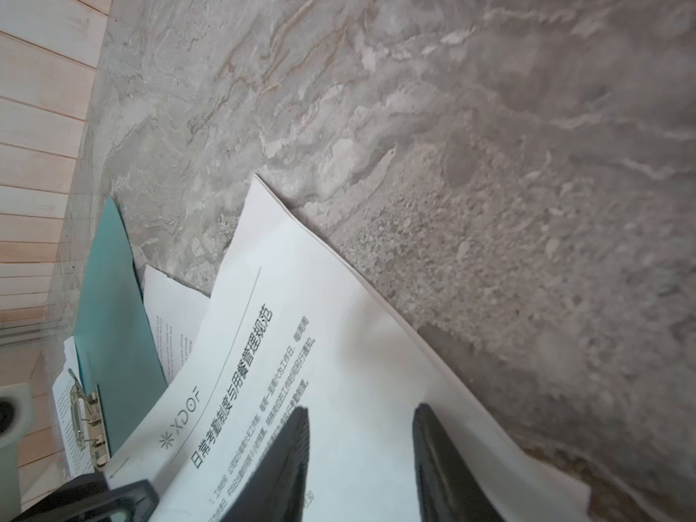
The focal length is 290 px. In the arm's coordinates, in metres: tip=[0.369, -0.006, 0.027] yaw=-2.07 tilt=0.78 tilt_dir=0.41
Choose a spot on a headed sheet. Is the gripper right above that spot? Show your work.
Headed sheet: at (324, 316)
Going straight down, the gripper lands at: (378, 407)
Error right in the image ≈ -0.026 m
Error up in the image ≈ 0.027 m
Image right, in the arm's axes = (cos(yaw), sin(yaw)) = (cos(-2.07), sin(-2.07)) = (-0.479, -0.878)
Image up, in the arm's axes = (-sin(yaw), cos(yaw)) = (0.878, -0.479)
Move = error right × image right + error up × image up = -0.026 × (-0.479, -0.878) + 0.027 × (0.878, -0.479) = (0.036, 0.010) m
New position = tip + move = (0.369, -0.006) + (0.036, 0.010) = (0.405, 0.004) m
Length of the move = √(0.036² + 0.010²) = 0.037 m
Lined up (within 0.02 m)? 0.037 ≥ 0.02, so no
